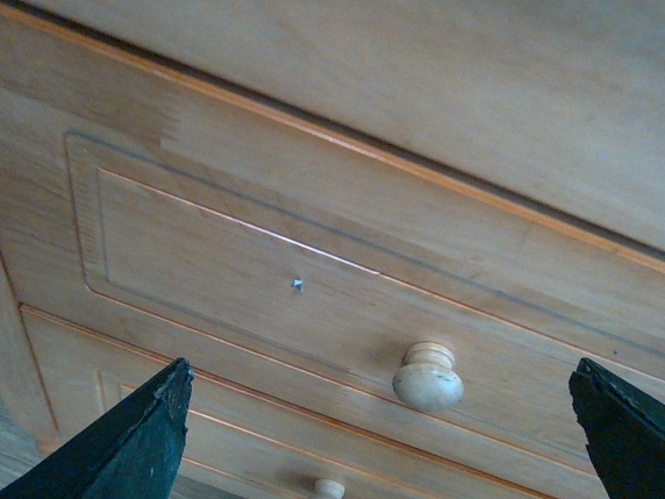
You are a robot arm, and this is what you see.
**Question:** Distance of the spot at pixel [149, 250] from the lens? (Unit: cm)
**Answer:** 17.8 cm

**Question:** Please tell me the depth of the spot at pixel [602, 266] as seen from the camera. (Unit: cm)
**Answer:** 13.6 cm

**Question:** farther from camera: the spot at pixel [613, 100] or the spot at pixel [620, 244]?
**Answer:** The spot at pixel [620, 244]

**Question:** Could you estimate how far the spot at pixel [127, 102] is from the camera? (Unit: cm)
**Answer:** 13.8 cm

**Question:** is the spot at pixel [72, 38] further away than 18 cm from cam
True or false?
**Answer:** False

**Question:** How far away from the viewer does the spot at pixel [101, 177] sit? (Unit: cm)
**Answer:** 16.0 cm

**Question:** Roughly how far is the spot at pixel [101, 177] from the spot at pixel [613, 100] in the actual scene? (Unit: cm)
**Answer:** 15.4 cm

